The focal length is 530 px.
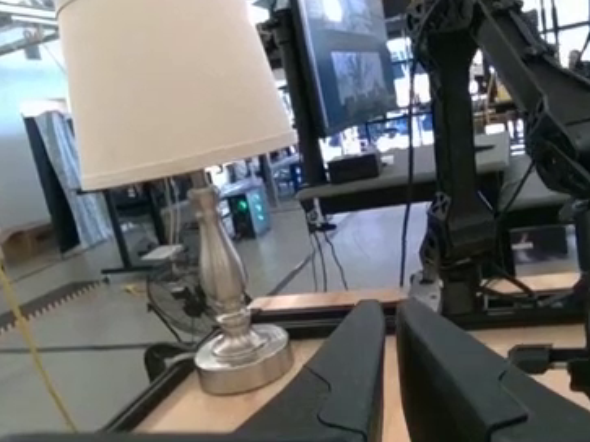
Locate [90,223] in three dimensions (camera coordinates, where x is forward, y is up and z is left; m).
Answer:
(6.351, -0.030, 2.391)

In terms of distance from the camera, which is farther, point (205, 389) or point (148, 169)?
point (205, 389)

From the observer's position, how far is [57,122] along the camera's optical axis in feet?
20.589

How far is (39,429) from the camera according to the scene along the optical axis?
2.614m

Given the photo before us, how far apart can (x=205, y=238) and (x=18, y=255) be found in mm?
6526

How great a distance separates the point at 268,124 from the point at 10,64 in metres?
6.741

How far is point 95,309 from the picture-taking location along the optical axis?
4465mm

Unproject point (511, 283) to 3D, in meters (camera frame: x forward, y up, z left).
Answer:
(0.710, -0.087, -0.301)

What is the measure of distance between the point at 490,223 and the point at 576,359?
28.7cm

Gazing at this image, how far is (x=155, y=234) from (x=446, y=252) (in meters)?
5.355

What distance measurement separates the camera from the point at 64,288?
5.257 metres

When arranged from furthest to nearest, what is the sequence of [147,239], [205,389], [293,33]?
[147,239]
[293,33]
[205,389]

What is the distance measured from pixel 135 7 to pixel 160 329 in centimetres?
339.8

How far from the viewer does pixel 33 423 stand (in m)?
2.715

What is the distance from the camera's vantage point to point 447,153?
2.053 feet

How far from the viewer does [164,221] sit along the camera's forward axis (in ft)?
18.656

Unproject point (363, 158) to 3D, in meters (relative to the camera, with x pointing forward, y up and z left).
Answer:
(1.245, 0.148, -0.164)

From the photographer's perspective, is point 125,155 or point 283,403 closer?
point 283,403

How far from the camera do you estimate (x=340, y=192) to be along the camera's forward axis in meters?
1.241

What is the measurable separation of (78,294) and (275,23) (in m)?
4.534

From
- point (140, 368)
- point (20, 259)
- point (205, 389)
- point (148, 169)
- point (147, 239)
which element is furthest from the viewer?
point (20, 259)

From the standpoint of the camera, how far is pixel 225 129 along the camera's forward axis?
560 millimetres

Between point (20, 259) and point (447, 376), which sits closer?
point (447, 376)
